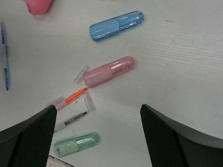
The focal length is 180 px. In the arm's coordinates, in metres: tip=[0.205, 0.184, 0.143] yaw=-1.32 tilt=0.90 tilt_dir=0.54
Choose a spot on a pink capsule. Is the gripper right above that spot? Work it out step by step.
Pink capsule: pixel (109, 72)
Where the gripper would land: (129, 91)
Error right in the image: about -0.027 m
Error up in the image: about 0.031 m
Image right, in the arm's axes = (cos(yaw), sin(yaw)) = (cos(-1.32), sin(-1.32)) = (0.248, -0.969)
Image up, in the arm's axes = (-sin(yaw), cos(yaw)) = (0.969, 0.248)
Move = error right * image right + error up * image up = -0.027 * (0.248, -0.969) + 0.031 * (0.969, 0.248) = (0.023, 0.034) m
Goal = tip + move = (0.205, 0.184) + (0.023, 0.034) = (0.228, 0.218) m
Length of the move = sqrt(0.023^2 + 0.034^2) = 0.041 m
Lined up (within 0.02 m)? 0.041 >= 0.02, so no
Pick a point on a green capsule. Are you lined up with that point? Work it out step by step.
Green capsule: pixel (77, 143)
Where the gripper would land: (129, 91)
Error right in the image: about -0.085 m
Error up in the image: about -0.089 m
Image right, in the arm's axes = (cos(yaw), sin(yaw)) = (cos(-1.32), sin(-1.32)) = (0.248, -0.969)
Image up, in the arm's axes = (-sin(yaw), cos(yaw)) = (0.969, 0.248)
Move = error right * image right + error up * image up = -0.085 * (0.248, -0.969) + (-0.089) * (0.969, 0.248) = (-0.107, 0.060) m
Goal = tip + move = (0.205, 0.184) + (-0.107, 0.060) = (0.098, 0.244) m
Length of the move = sqrt((-0.107)^2 + 0.060^2) = 0.123 m
Lined up (within 0.02 m)? 0.123 >= 0.02, so no
